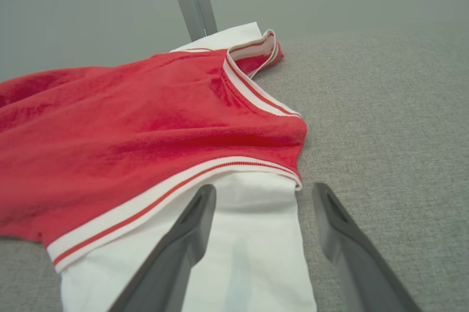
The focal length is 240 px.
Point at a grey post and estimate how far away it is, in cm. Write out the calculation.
Position in the image: (195, 12)
Opposite edges: (183, 18), (212, 9)
Span in the image = √((212 - 183)² + (18 - 9)²) = 30 px
True span ≈ 7.2 cm
Distance from the camera = focal length × true span / span in the image = 240 × 7.2 / 30 = 57.6 cm
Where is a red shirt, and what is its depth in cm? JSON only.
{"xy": [112, 153], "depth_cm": 17.0}
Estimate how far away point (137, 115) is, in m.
0.184
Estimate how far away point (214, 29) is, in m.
0.582
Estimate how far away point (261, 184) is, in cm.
13.8
